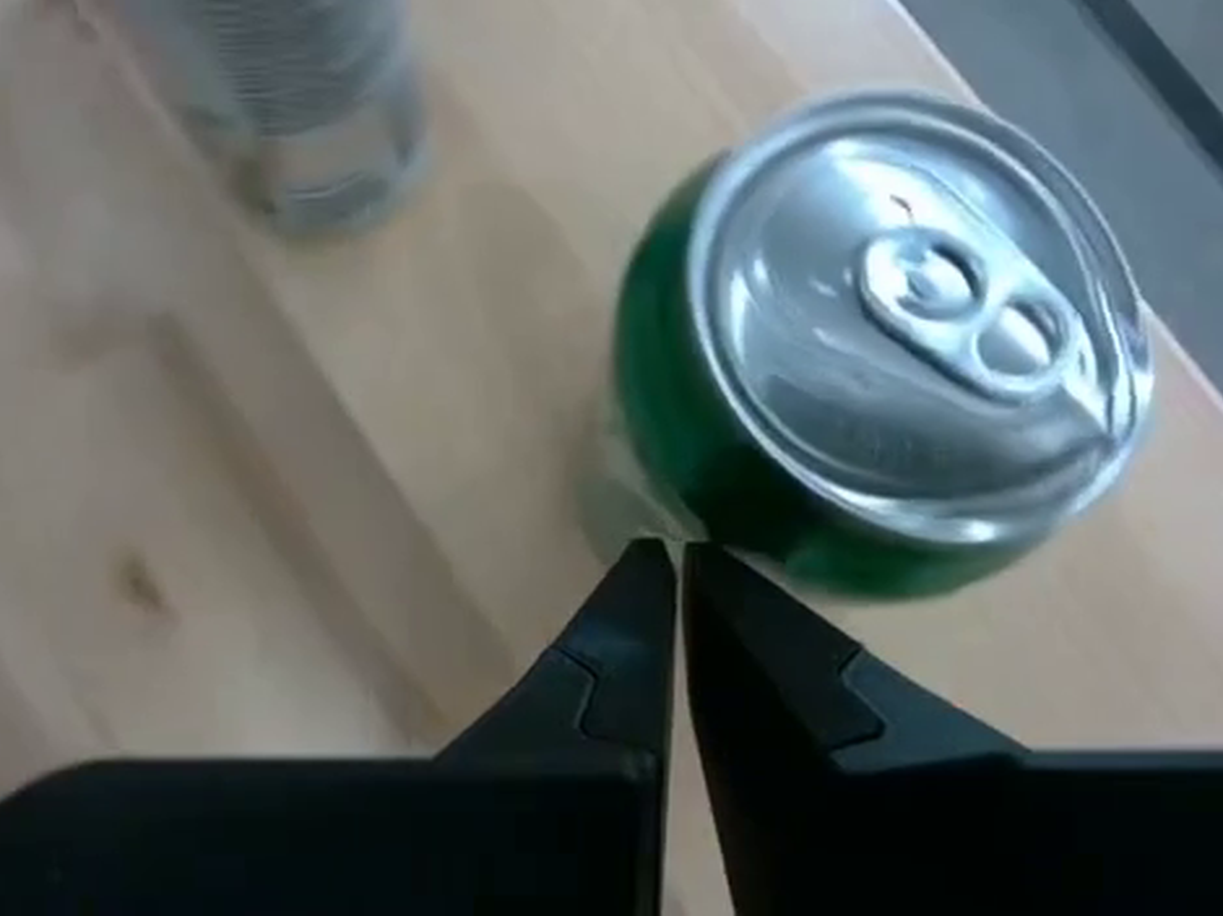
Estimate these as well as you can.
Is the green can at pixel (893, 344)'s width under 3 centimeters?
No

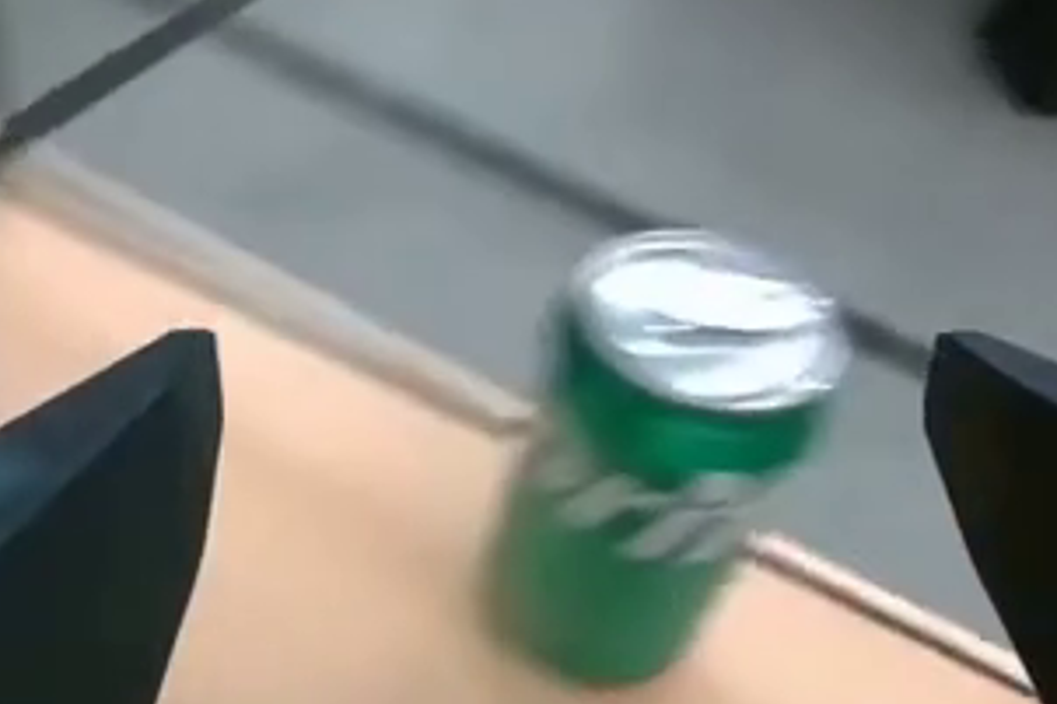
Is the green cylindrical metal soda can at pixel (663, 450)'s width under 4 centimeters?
No

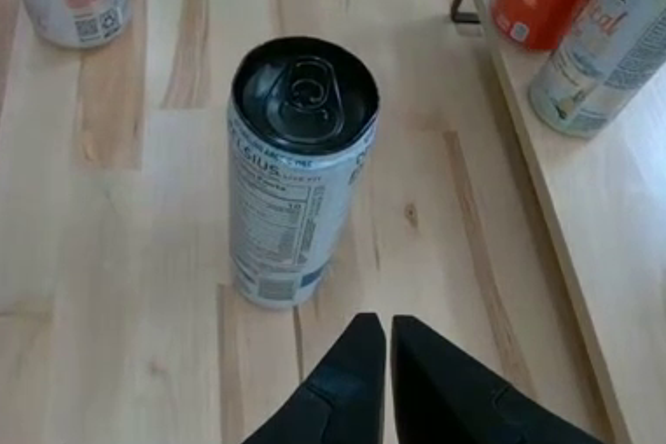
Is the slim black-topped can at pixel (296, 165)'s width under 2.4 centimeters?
No

